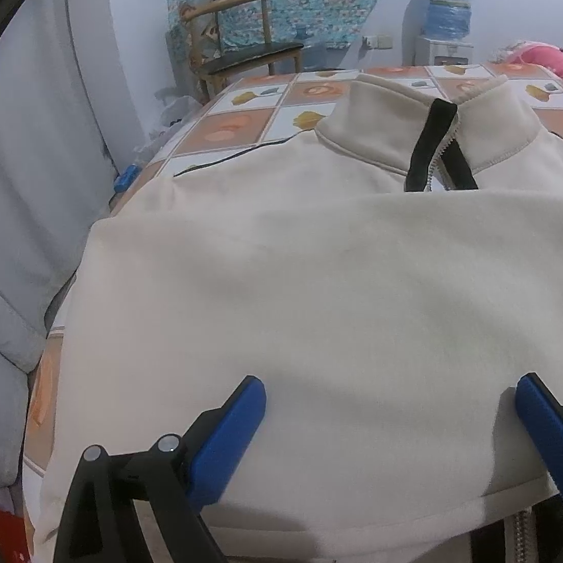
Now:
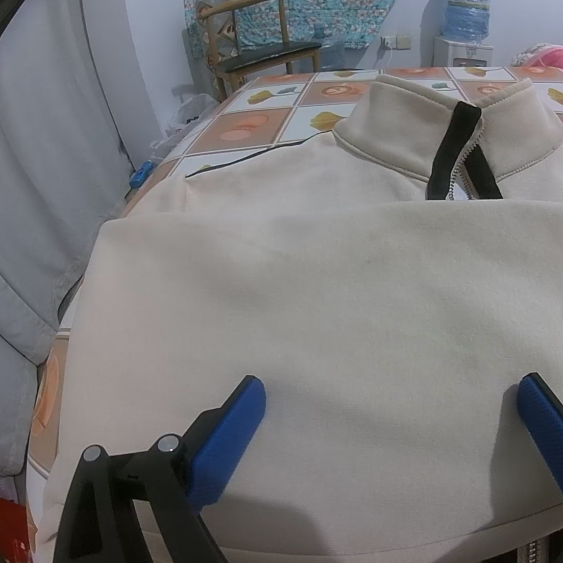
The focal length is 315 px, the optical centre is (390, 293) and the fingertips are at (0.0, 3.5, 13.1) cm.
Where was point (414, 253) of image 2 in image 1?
[392, 242]
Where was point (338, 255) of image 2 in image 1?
[320, 245]
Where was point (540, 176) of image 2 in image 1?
[516, 168]
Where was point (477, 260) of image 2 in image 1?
[454, 245]
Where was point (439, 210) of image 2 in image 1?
[417, 200]
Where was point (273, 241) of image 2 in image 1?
[257, 235]
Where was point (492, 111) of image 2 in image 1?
[468, 107]
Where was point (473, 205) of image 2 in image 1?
[450, 195]
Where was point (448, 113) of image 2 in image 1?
[425, 109]
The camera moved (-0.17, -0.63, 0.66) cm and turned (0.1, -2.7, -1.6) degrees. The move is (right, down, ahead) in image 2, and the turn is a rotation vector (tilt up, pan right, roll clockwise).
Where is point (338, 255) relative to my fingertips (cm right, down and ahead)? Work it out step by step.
Same point in image 1: (320, 245)
Lens distortion: too large to triangulate
Depth ≈ 13.9 cm
Right of the camera = (x - centre x) * depth / focal length = (338 - 390) * 13.9 / 315 = -2.3 cm
Down from the camera = (y - centre y) * depth / focal length = (255 - 293) * 13.9 / 315 = -1.7 cm
Offset = (right, down, depth) - fingertips = (-2.3, -1.7, 13.9) - (0.0, 3.5, 13.1) = (-2.3, -5.2, 0.8) cm
Would the fingertips close on that exact spot? no
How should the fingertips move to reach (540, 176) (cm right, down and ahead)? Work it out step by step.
Same point in image 1: (516, 168)
Lens distortion: too large to triangulate
Depth ≈ 18.6 cm
Right of the camera ≈ 10.2 cm
Down from the camera ≈ -7.9 cm
Offset = (right, down, depth) - fingertips = (10.2, -7.9, 18.6) - (0.0, 3.5, 13.1) = (10.2, -11.4, 5.5) cm
Would the fingertips close on that exact spot? no
